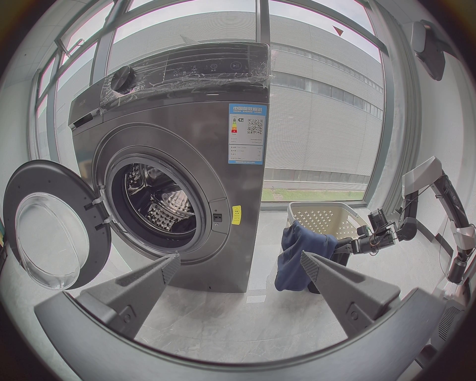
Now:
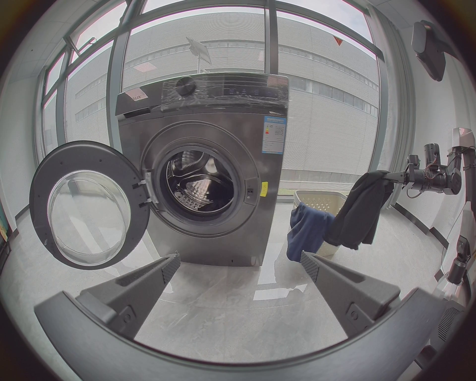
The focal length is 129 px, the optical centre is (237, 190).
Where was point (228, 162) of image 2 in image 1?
[182, 179]
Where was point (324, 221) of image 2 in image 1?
[324, 247]
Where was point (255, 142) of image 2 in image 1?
[218, 149]
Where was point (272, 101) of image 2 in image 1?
[239, 78]
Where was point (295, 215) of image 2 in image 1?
[288, 236]
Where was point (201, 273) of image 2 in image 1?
[178, 296]
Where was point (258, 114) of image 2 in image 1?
[220, 103]
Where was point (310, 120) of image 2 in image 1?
[309, 117]
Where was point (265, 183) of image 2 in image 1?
[238, 207]
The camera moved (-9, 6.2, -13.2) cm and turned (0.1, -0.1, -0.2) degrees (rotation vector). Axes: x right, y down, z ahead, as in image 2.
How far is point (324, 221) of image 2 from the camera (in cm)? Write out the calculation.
Match in image 1: (324, 247)
Lens distortion: too large to triangulate
Depth ≈ 49.7 cm
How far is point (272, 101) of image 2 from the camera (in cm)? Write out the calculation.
Match in image 1: (239, 78)
Lens distortion: too large to triangulate
Depth ≈ 30.0 cm
